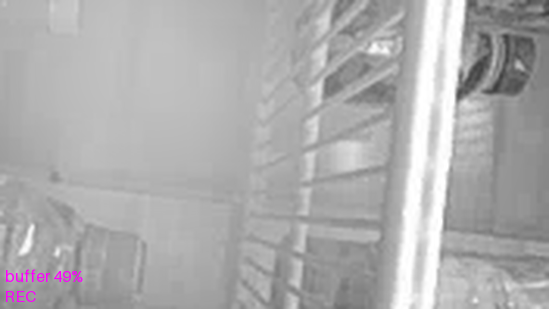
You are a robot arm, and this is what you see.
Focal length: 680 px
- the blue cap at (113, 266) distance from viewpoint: 24.2 cm
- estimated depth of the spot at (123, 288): 24.3 cm
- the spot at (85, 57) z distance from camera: 52.2 cm
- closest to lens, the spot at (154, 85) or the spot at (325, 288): the spot at (325, 288)
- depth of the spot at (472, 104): 58.1 cm
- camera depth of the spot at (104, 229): 24.7 cm
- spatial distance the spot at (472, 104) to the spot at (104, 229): 40.5 cm
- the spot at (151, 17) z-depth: 53.2 cm
